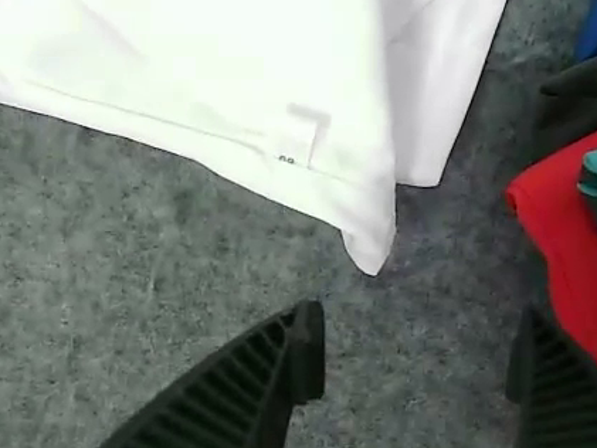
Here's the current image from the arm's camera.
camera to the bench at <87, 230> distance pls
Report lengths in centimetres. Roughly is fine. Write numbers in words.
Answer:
Twenty-two centimetres
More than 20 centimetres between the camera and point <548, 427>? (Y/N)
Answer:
N
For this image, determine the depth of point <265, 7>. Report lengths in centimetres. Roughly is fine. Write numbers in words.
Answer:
Twenty-one centimetres
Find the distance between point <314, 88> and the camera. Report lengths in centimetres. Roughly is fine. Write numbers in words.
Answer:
Twenty-two centimetres
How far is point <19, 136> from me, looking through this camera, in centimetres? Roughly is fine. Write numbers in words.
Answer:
Twenty-one centimetres
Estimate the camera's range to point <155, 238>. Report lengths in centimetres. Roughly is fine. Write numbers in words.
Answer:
Twenty-two centimetres
